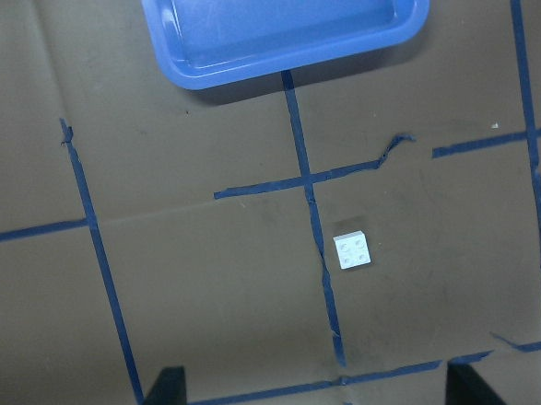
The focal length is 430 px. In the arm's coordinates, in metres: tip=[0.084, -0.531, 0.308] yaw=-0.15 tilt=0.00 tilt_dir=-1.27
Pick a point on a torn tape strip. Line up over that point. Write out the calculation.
Torn tape strip: at (391, 148)
Spot straight below the gripper: (293, 241)
Offset right in the image ~ 0.106 m
Offset up in the image ~ 0.098 m
Image right, in the arm's axes = (cos(yaw), sin(yaw)) = (cos(-0.15), sin(-0.15)) = (0.989, -0.149)
Image up, in the arm's axes = (-sin(yaw), cos(yaw)) = (0.149, 0.989)
Move = offset right * image right + offset up * image up = 0.106 * (0.989, -0.149) + 0.098 * (0.149, 0.989) = (0.119, 0.081) m
Goal = tip + move = (0.084, -0.531) + (0.119, 0.081) = (0.203, -0.450) m
Length of the move = sqrt(0.119**2 + 0.081**2) = 0.144 m
Lined up before moving (within 0.02 m)? 0.144 >= 0.02, so no
